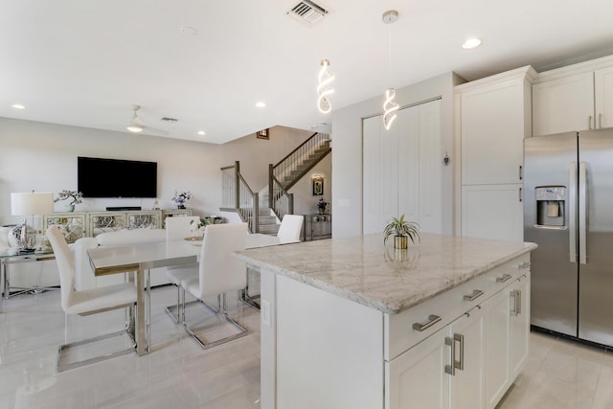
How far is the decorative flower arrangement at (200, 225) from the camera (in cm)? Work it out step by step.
Edges: (189, 224), (209, 224)
Physical span ≈ 24.8 cm
Apparent span = 209 − 189 = 20 px
Focal length ≈ 290 px
Depth = focal length × physical span ÷ apparent span = 290 × 24.8 ÷ 20 = 359.6 cm
